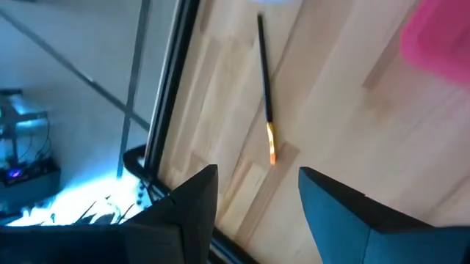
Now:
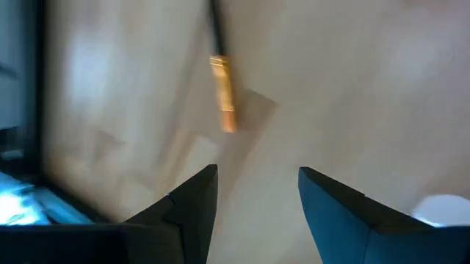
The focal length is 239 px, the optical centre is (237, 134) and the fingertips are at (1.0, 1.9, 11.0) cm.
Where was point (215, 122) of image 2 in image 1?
[266, 156]
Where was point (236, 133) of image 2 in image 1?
[276, 165]
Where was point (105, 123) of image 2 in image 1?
[199, 150]
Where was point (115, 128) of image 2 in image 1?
[205, 153]
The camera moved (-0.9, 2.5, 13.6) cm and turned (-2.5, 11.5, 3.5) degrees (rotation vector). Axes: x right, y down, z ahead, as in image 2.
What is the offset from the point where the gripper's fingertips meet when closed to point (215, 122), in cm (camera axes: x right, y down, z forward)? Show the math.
Same point in image 1: (266, 156)
Lens distortion: small
Without the rotation = (266, 156) rotated by (2.5, -11.5, -3.5) degrees = (219, 145)
Shift in y = 145 - 122 = 23 px
Pixels from centre = 145 - 134 = 11 px
Depth = (focal length · move down - pixels from centre · move ahead) / shift = (239 · 2.5 - 11 · 13.6) / 23 = (597.5 - 149.6) / 23 = 447.9 / 23 = 19.5 cm
Right of the camera = (x - centre x) · depth / focal length = (215 - 237) · 19.5 / 239 = -1.8 cm
Down from the camera = (y - centre y) · depth / focal length = (122 - 134) · 19.5 / 239 = -1.0 cm
From the fingertips = (right, down, depth) - fingertips = (-1.8, -1.0, 19.5) - (1.0, 1.9, 11.0) = (-2.8, -2.9, 8.5) cm
Is that point where the fingertips would close? no
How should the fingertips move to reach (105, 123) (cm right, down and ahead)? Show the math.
Same point in image 1: (199, 150)
Lens distortion: small
Without the rotation = (199, 150) rotated by (2.5, -11.5, -3.5) degrees = (148, 144)
Shift in x = 148 - 105 = 43 px
Pixels from centre = 148 - 237 = -89 px
Depth = (focal length · move right - pixels from centre · move ahead) / shift = (239 · (-0.9) - (-89) · 13.6) / 43 = (-215.1 - (-1210.4)) / 43 = 995.3 / 43 = 23.1 cm
Right of the camera ≈ -12.9 cm
Down from the camera ≈ -1.0 cm
From the fingertips = (right, down, depth) - fingertips = (-12.9, -1.0, 23.1) - (1.0, 1.9, 11.0) = (-13.9, -2.9, 12.1) cm
Is that point where the fingertips would close? no
